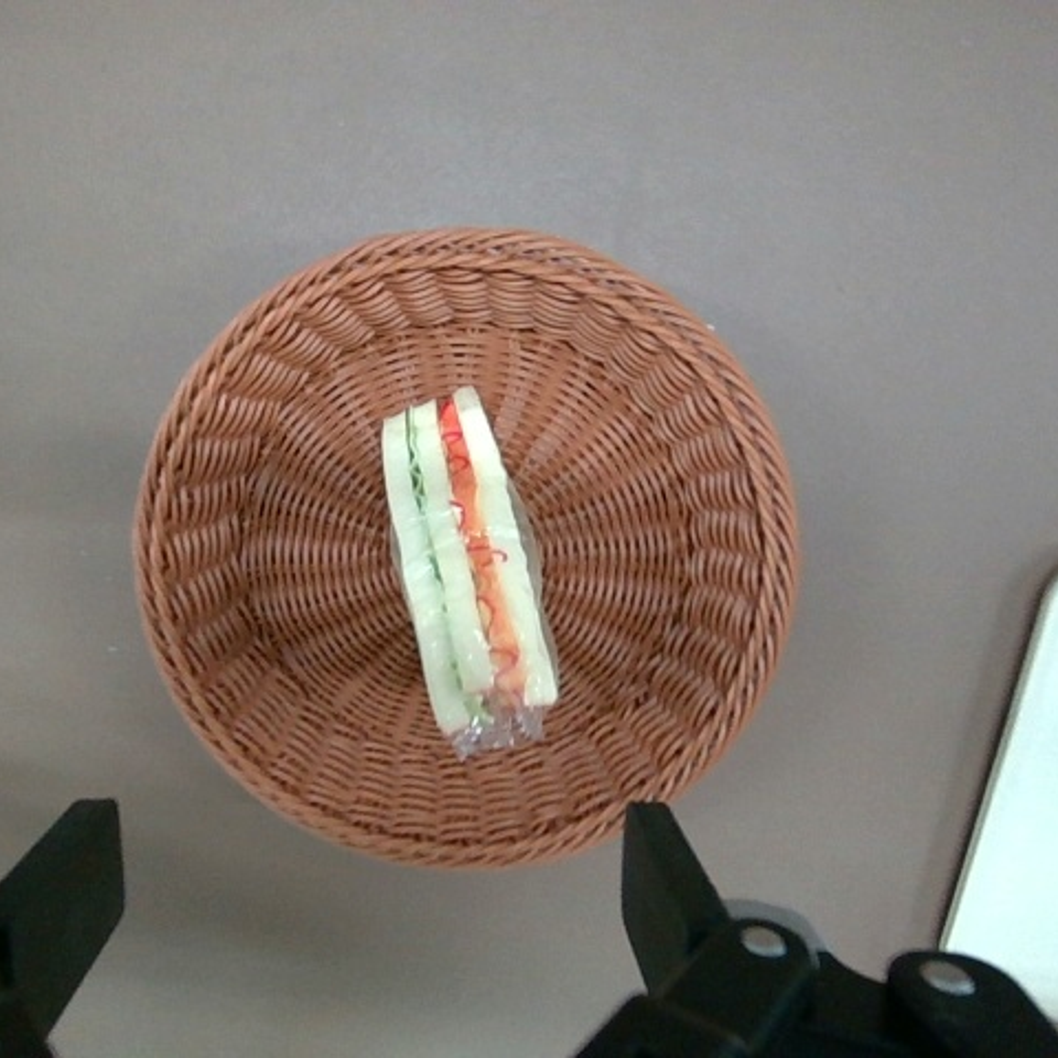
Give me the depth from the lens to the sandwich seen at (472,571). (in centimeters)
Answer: Depth: 33.7 centimeters.
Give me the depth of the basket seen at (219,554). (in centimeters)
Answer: Depth: 41.5 centimeters.
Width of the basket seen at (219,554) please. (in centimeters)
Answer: I'd put it at 29.1 centimeters.
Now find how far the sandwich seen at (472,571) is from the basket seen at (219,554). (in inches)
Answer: I'd say 5.6 inches.
